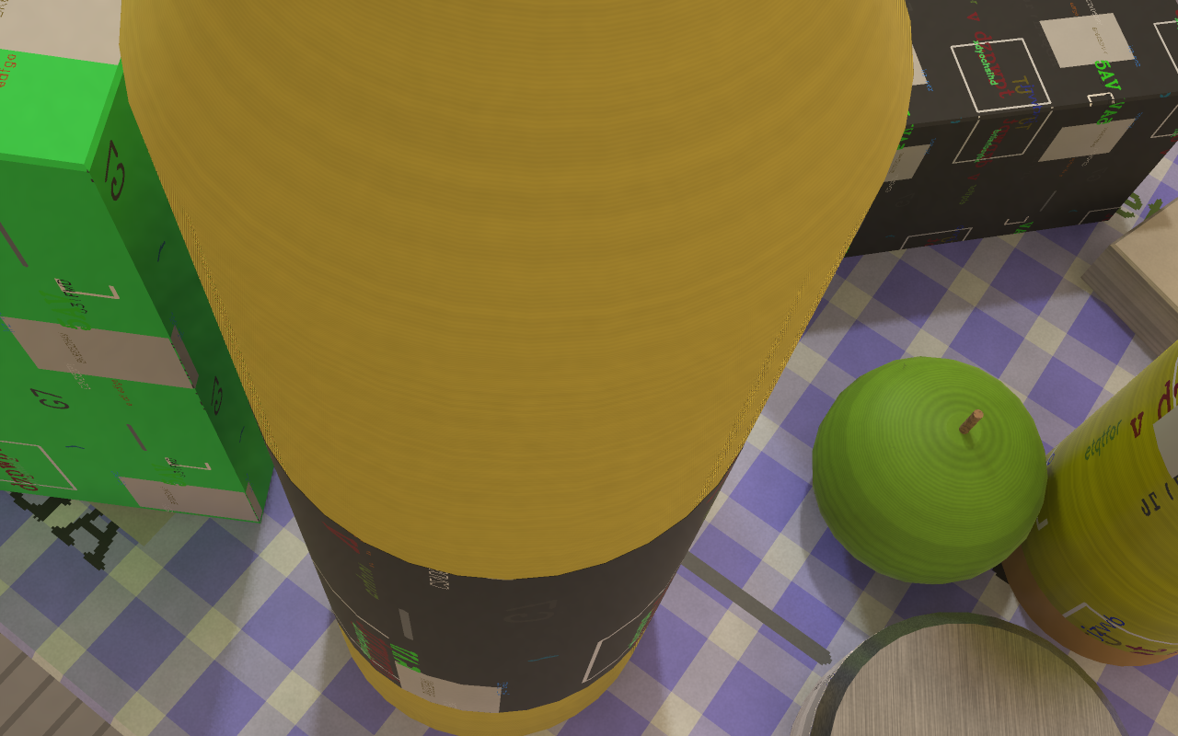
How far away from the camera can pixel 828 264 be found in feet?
0.44

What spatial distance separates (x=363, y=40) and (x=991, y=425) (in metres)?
0.25

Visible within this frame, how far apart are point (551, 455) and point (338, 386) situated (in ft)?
0.08

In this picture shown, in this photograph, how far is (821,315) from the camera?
1.290ft

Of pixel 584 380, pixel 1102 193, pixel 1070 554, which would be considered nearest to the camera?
pixel 584 380

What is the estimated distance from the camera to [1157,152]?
0.38 metres

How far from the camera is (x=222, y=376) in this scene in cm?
28.6

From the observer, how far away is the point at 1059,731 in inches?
12.11

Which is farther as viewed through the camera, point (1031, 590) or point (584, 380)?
point (1031, 590)

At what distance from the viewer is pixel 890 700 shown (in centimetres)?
30.7

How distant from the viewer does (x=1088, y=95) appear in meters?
0.35

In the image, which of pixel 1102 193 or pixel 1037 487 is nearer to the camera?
pixel 1037 487

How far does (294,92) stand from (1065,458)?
273 mm

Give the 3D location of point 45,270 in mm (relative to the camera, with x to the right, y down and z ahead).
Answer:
(-98, -18, 223)

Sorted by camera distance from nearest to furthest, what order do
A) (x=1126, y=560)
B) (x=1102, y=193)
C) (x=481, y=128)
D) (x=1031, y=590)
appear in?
(x=481, y=128), (x=1126, y=560), (x=1031, y=590), (x=1102, y=193)

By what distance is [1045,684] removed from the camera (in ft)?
1.02

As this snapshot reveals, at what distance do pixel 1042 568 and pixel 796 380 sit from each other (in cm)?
9.0

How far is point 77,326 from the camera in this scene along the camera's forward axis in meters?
0.24

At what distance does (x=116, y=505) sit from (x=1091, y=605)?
0.27m

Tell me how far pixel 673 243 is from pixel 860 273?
0.976ft

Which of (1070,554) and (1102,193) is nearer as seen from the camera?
(1070,554)

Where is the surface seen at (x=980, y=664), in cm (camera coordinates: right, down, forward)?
(9.9, 7.5, 31.3)

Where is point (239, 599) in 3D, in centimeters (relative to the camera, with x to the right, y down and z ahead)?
(-9.6, 6.3, 33.9)
